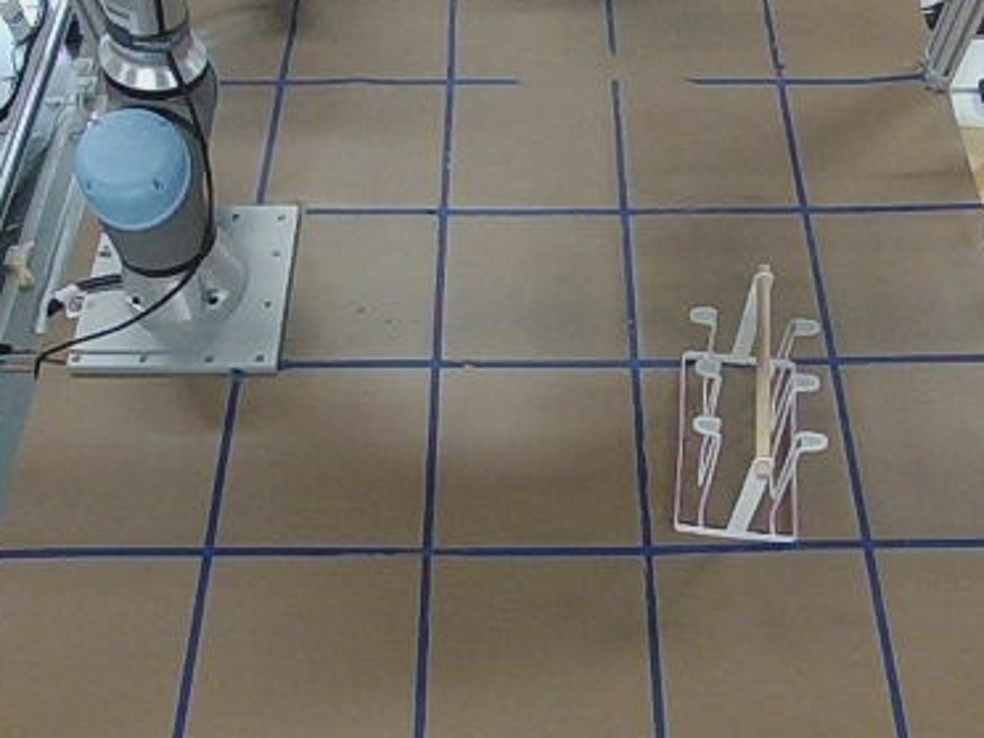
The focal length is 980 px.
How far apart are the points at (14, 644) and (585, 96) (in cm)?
100.5
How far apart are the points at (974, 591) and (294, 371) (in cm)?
80.5
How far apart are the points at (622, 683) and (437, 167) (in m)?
0.74
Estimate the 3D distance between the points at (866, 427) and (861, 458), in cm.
4.3
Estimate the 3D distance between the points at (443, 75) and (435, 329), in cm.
44.9
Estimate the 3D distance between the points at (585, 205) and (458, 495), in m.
0.45
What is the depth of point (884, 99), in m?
1.40
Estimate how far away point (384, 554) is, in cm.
105.9
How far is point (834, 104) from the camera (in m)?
1.40
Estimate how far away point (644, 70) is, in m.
1.43
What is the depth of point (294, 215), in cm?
128.6
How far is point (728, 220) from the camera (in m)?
1.29
